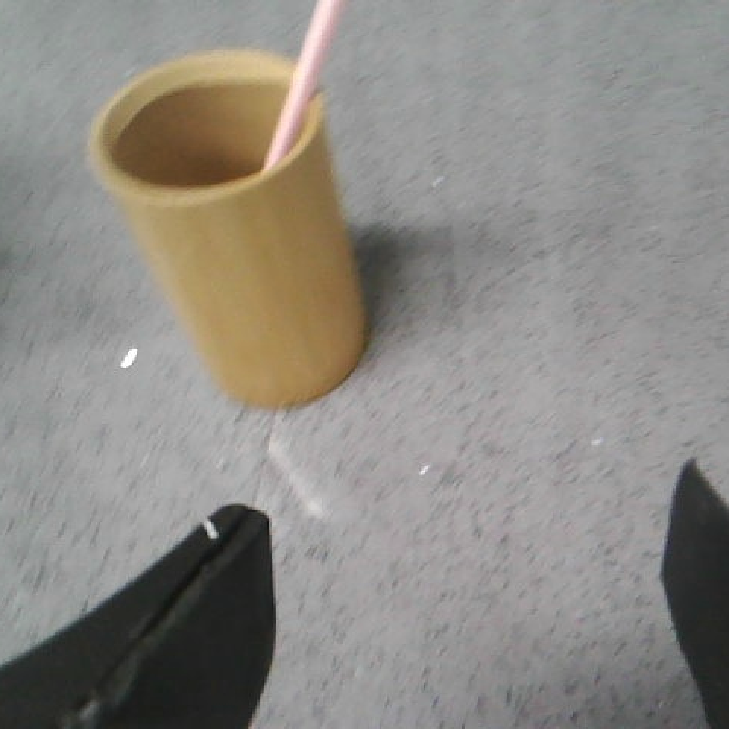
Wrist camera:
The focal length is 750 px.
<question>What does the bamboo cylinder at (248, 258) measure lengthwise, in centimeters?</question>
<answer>14.9cm.</answer>
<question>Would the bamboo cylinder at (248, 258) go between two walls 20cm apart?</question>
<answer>Yep.</answer>
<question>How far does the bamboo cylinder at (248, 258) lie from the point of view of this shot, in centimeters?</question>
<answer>26.9cm.</answer>
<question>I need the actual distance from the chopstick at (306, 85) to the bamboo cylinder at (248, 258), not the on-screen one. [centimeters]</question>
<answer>6.4cm.</answer>
